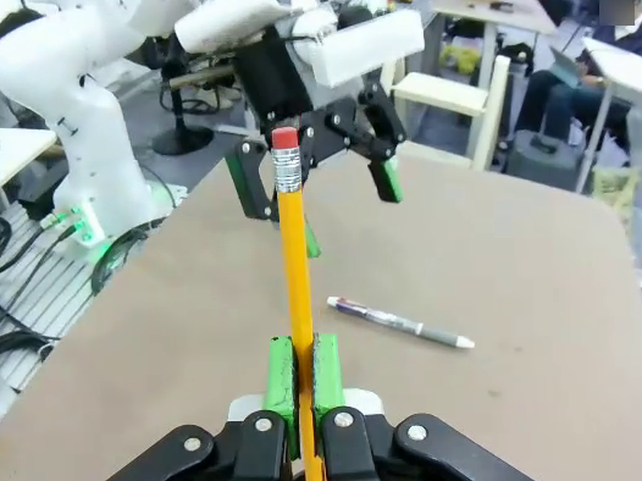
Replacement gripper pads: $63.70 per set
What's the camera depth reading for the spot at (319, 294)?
Around 43.1cm
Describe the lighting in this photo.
Bright indoor lighting
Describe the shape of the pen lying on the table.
It is long, thin and straight, like a slim rod.
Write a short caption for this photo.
A robot gripper holds a yellow pencil upright over a table while another robot arm reaches in.
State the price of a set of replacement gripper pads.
$63.70 per set
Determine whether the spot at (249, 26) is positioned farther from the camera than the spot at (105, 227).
No
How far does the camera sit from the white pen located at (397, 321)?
Around 39.4cm
